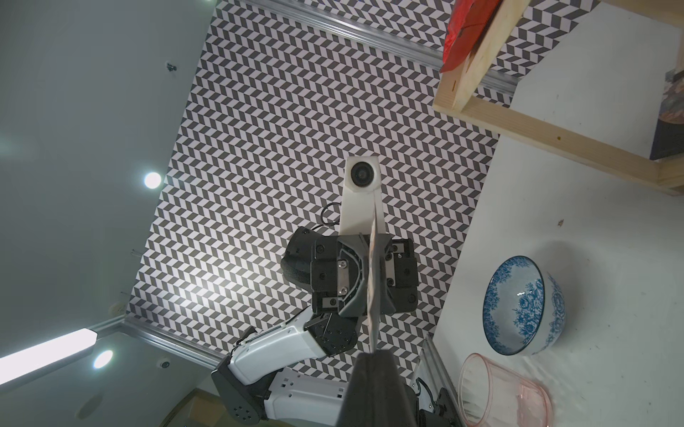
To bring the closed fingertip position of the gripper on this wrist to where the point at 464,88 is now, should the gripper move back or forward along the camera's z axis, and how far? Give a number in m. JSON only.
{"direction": "forward", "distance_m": 0.090}

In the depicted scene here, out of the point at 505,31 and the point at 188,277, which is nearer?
the point at 505,31

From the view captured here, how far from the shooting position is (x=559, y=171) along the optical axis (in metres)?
0.35

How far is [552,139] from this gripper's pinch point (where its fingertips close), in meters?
0.24

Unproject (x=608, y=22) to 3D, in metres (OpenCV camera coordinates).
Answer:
(0.370, -0.281, 0.354)

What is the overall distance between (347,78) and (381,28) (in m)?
0.15

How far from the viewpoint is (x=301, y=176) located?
72.4 cm

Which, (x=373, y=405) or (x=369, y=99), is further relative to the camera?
(x=369, y=99)

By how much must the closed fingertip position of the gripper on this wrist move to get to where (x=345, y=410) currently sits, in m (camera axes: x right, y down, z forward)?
(-0.004, -0.006, -0.034)

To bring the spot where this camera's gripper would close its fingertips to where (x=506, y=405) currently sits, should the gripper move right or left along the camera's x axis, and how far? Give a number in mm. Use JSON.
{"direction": "right", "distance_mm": 154}

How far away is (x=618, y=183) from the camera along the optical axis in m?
0.26

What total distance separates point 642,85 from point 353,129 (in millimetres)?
568

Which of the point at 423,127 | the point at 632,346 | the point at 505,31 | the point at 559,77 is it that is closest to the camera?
the point at 505,31

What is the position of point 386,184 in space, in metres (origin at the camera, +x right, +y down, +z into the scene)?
(0.083, -0.108, 0.709)

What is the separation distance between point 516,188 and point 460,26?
1.220 feet

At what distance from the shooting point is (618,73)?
0.30m

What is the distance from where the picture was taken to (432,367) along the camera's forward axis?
0.60 metres

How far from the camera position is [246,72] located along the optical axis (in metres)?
0.73

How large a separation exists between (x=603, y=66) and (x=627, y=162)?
22.3cm

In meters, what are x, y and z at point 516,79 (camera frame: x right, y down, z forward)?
(0.431, -0.371, 0.657)

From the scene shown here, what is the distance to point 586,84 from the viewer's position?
0.35 meters

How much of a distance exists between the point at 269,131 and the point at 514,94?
700 millimetres

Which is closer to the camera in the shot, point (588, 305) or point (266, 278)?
point (588, 305)

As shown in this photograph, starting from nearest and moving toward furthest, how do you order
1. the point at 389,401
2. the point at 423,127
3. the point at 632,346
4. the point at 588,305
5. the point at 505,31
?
the point at 389,401
the point at 505,31
the point at 632,346
the point at 588,305
the point at 423,127

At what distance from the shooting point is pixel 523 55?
0.58m

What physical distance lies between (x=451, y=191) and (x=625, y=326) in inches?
20.21

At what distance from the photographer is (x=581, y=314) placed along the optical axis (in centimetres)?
25.2
